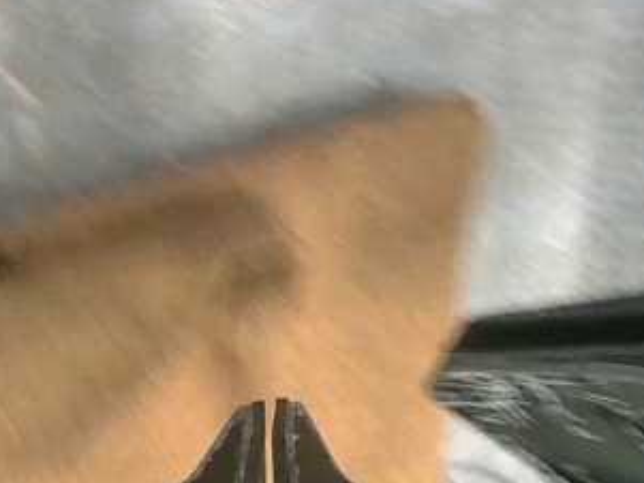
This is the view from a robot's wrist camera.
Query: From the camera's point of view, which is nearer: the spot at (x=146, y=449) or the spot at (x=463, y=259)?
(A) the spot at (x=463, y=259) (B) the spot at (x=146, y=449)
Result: B
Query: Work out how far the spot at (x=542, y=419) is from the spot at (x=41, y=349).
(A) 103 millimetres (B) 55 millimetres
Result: A
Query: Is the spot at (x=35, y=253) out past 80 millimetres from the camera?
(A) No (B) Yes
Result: B
